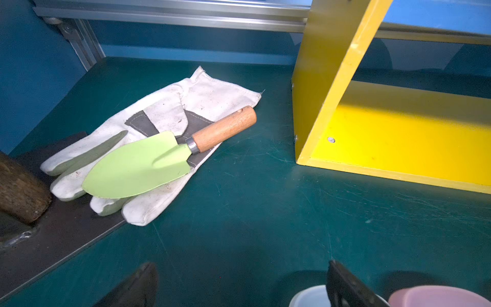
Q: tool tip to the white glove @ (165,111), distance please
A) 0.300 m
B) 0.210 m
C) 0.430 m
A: B
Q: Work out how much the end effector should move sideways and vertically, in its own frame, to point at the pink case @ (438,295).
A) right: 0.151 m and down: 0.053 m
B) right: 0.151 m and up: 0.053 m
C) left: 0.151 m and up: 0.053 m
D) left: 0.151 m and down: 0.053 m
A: A
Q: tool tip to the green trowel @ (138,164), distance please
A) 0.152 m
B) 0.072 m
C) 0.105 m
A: A
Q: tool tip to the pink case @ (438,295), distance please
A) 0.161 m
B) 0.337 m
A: A
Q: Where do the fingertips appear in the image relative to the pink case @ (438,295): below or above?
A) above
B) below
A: A
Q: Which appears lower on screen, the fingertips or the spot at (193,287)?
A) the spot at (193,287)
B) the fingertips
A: A
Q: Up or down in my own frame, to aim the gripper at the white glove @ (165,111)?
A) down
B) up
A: B
